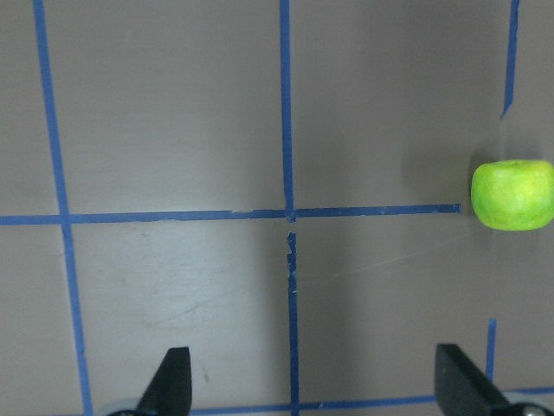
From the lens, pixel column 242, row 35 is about 0.405 m away.
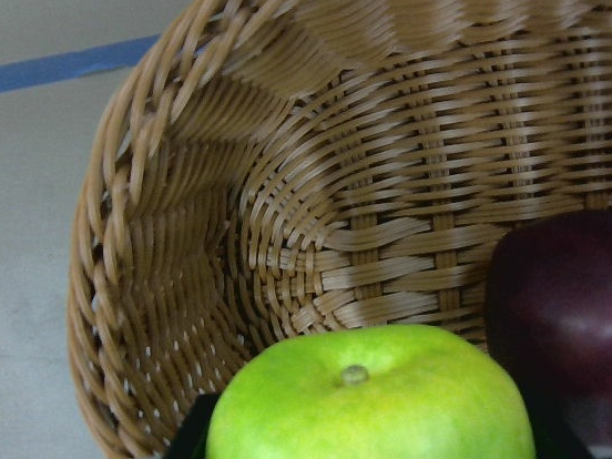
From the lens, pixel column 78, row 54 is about 0.199 m away.
